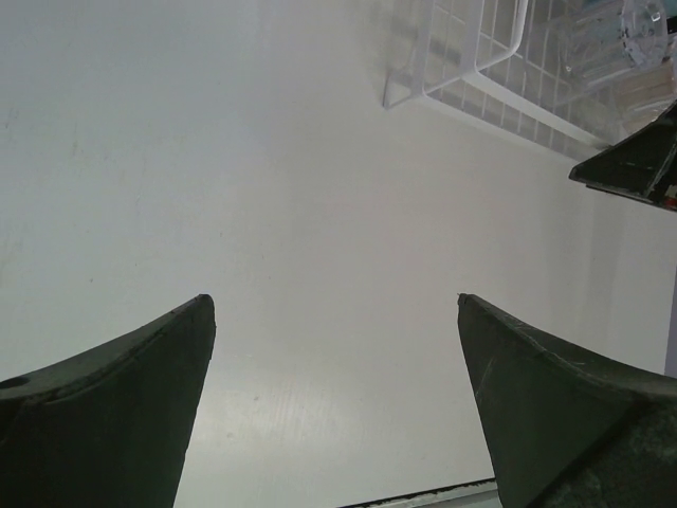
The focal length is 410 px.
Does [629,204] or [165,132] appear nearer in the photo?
[165,132]

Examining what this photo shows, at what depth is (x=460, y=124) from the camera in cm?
41.9

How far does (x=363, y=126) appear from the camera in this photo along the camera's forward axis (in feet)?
1.186

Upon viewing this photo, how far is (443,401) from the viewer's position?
0.424 meters

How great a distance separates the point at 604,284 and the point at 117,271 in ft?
1.970

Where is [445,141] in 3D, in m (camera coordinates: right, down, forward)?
(0.104, -0.113, 0.410)

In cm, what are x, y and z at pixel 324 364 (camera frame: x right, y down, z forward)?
(-1.5, 9.3, 35.1)

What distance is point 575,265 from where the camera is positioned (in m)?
0.535

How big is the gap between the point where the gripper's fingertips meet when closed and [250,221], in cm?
18.3

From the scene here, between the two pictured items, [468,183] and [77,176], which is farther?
[468,183]

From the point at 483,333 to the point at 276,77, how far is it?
0.271m

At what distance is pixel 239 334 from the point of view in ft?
1.028

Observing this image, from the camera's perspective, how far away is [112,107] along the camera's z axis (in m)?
0.265

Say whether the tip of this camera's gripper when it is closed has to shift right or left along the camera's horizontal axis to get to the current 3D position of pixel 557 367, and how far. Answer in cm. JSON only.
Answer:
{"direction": "right", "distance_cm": 4.6}

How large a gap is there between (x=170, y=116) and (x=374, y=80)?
180mm

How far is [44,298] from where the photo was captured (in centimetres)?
25.0

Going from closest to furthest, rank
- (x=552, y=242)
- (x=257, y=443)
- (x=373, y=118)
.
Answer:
1. (x=257, y=443)
2. (x=373, y=118)
3. (x=552, y=242)

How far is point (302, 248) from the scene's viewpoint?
1.103 feet

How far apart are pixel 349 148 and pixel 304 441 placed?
25.2 cm

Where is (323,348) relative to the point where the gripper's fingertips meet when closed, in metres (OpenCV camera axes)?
(-0.013, 0.061, 0.201)

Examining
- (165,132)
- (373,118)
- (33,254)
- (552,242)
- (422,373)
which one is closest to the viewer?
(33,254)

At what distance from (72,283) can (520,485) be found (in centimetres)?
26.9

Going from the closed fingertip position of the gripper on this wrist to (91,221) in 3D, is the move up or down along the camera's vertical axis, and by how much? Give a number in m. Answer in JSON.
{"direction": "up", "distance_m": 0.040}

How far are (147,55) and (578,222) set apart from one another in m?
0.517

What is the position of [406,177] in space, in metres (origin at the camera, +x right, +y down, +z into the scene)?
(0.061, -0.073, 0.387)

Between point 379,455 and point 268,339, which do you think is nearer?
point 268,339

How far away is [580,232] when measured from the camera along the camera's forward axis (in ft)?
1.758
